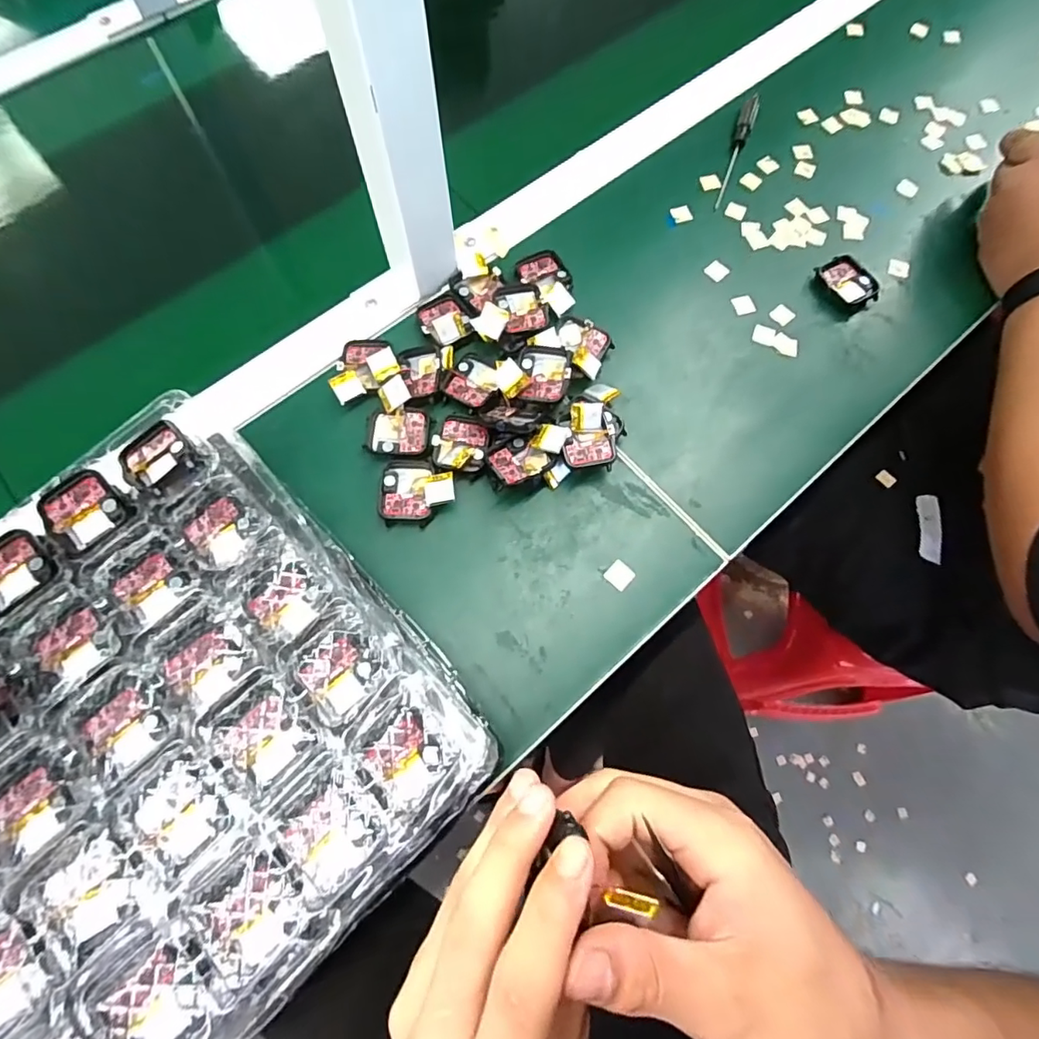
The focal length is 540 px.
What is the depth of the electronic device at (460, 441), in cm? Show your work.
Edge pixels: (431, 444), (489, 444)
Physical size ≈ 4.0 cm
Size in the image = 489 − 431 = 58 px
Depth = focal length × physical size ÷ size in the image = 540 × 4.0 ÷ 58 = 37.2 cm
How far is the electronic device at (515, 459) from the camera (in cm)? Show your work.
Edge pixels: (496, 485), (550, 456)
Physical size ≈ 4.1 cm
Size in the image = √((550 − 496)² + (485 − 456)²) = 61 px
Depth = focal length × physical size ÷ size in the image = 540 × 4.1 ÷ 61 = 36.3 cm
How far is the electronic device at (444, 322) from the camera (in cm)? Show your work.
Edge pixels: (433, 298), (455, 344)
Physical size ≈ 3.9 cm
Size in the image = √((455 − 433)² + (344 − 298)²) = 51 px
Depth = focal length × physical size ÷ size in the image = 540 × 3.9 ÷ 51 = 41.3 cm
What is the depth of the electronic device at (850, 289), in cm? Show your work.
Edge pixels: (829, 261), (866, 309)
Physical size ≈ 4.9 cm
Size in the image = √((866 − 829)² + (309 − 261)²) = 61 px
Depth = focal length × physical size ÷ size in the image = 540 × 4.9 ÷ 61 = 43.4 cm
